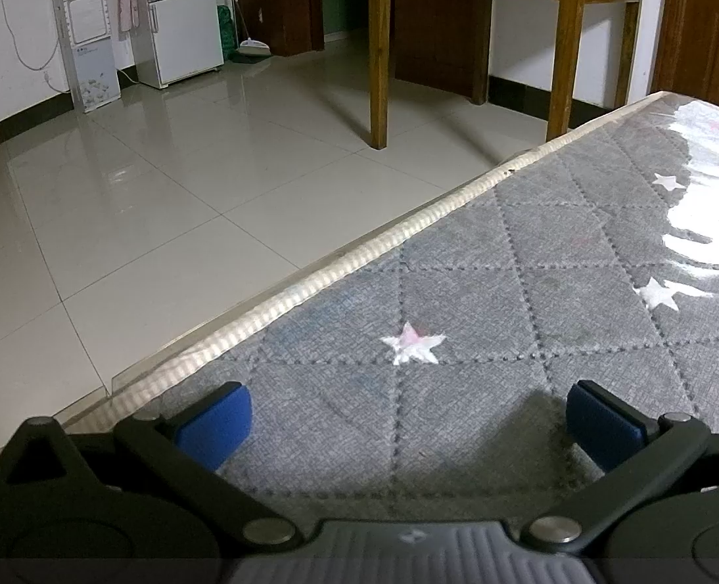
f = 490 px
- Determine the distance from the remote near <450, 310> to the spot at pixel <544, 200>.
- Not in view.
